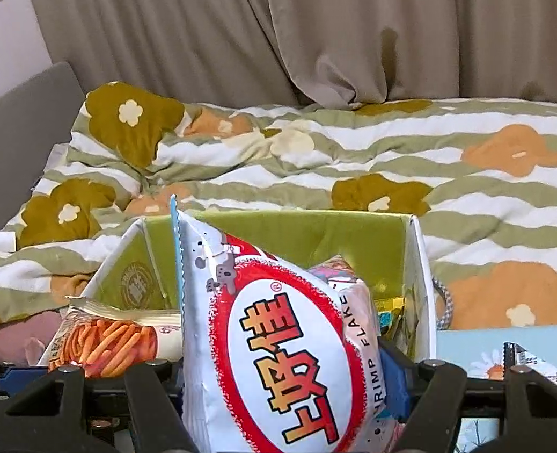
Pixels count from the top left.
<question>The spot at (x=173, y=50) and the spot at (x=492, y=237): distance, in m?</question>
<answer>1.245m</answer>
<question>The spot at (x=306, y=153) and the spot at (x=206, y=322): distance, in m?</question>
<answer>0.945m</answer>
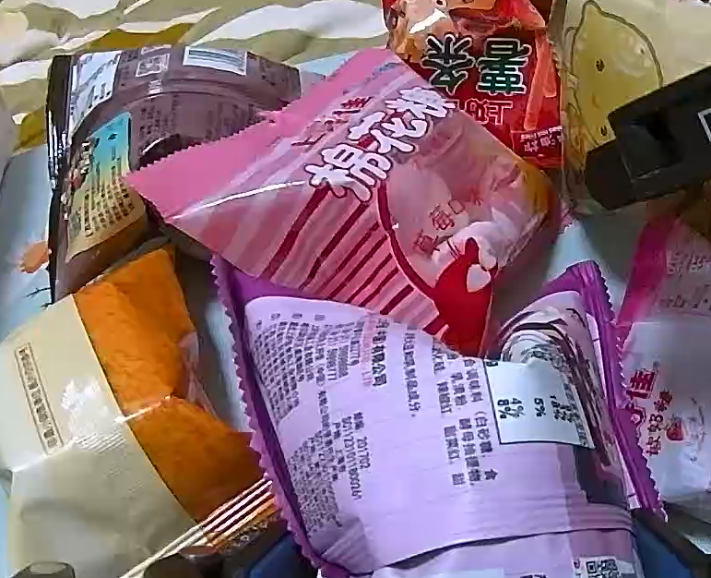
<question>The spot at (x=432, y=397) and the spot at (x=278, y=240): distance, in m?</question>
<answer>0.079m</answer>
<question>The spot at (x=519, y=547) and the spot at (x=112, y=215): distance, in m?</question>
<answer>0.168m</answer>
